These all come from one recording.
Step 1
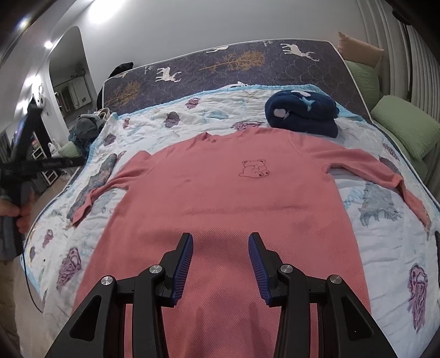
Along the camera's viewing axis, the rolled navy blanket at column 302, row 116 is 0.355 m out.
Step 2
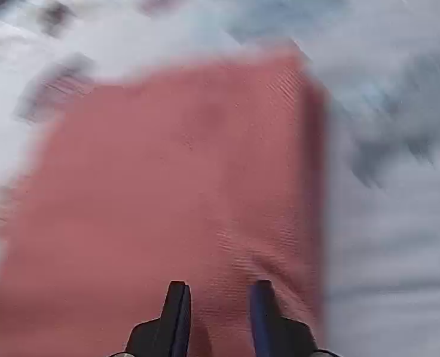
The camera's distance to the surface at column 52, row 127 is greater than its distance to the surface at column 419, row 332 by 0.134 m.
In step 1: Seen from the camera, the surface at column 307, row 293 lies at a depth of 0.057 m.
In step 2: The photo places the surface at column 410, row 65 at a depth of 0.203 m.
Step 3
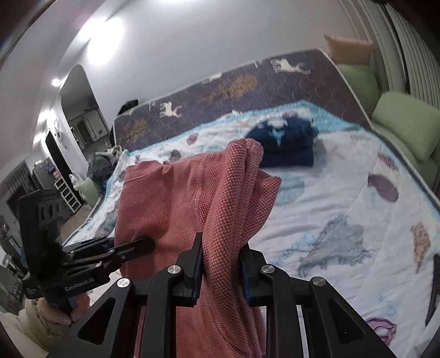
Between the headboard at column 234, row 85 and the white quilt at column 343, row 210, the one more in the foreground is the white quilt.
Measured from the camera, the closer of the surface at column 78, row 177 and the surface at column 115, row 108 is the surface at column 115, row 108.
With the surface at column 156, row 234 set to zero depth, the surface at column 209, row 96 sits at 0.887 m.
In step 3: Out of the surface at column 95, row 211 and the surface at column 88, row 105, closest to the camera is the surface at column 95, row 211.
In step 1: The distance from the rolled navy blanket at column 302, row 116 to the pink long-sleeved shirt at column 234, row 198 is 0.297 m.
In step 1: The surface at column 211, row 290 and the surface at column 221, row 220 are 0.087 m apart.
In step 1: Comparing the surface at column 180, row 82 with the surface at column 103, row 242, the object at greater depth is the surface at column 180, row 82.
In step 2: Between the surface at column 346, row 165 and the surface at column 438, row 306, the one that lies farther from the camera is the surface at column 346, row 165.
